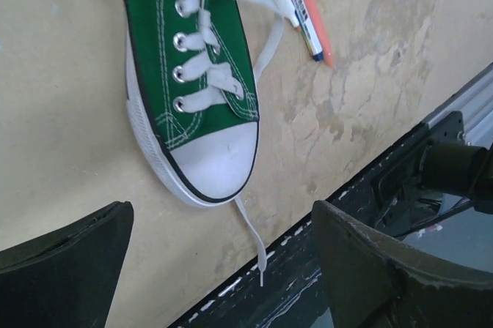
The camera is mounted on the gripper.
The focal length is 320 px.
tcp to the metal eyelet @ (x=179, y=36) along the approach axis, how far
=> 0.077 m
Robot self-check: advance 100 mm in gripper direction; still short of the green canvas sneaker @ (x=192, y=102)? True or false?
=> false
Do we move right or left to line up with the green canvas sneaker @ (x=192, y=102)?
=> left
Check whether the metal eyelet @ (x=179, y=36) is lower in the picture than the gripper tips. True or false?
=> false
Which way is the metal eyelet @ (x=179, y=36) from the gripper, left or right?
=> left
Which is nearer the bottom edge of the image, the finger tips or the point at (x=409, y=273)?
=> the point at (x=409, y=273)
